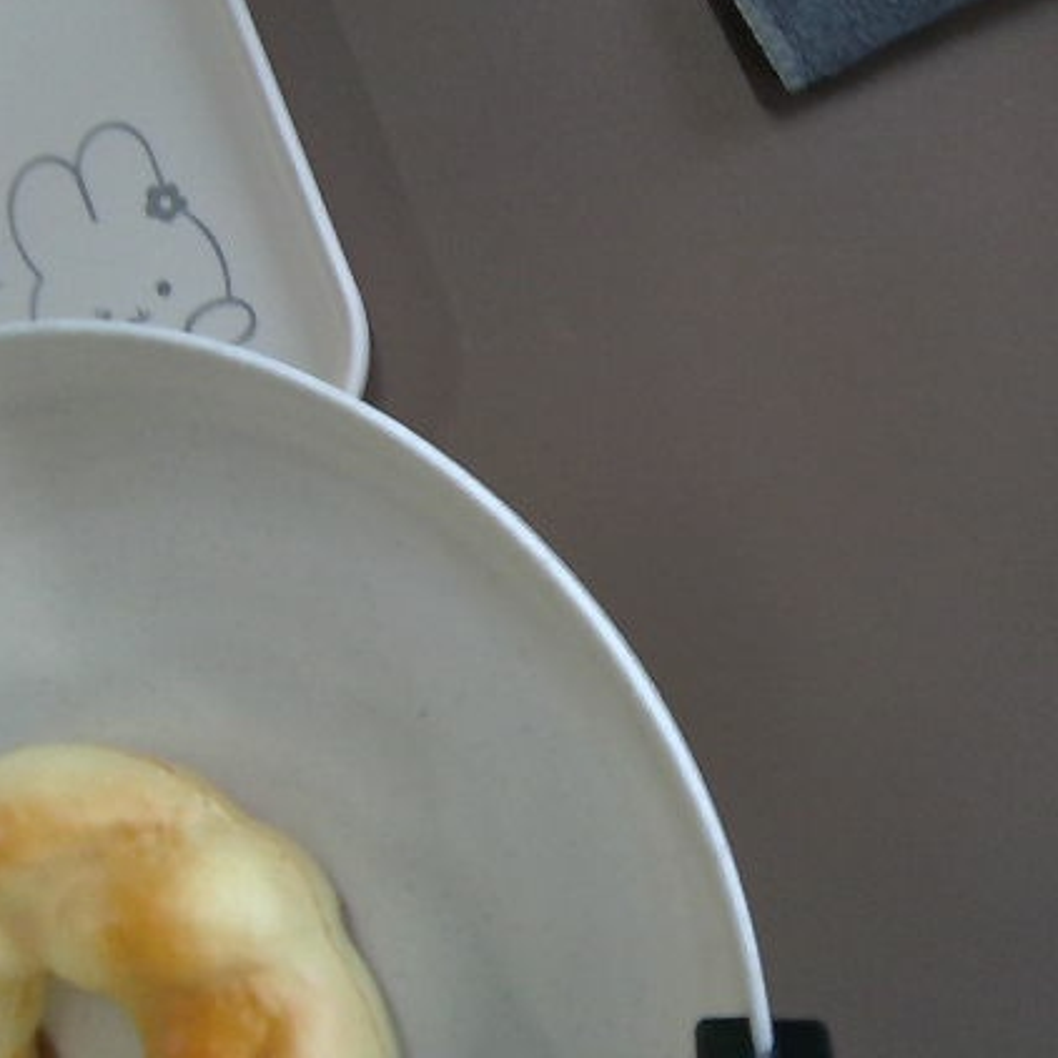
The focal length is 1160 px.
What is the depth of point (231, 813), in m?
0.185
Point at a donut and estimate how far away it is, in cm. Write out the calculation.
Position in the image: (96, 868)
Edges: (126, 753), (126, 1009)
Apparent size = 1009 - 753 = 256 px
Actual size ≈ 3.8 cm
Depth = focal length * actual size / apparent size = 1160 * 3.8 / 256 = 17.2 cm
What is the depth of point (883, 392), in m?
0.265
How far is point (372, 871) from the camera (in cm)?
19.1
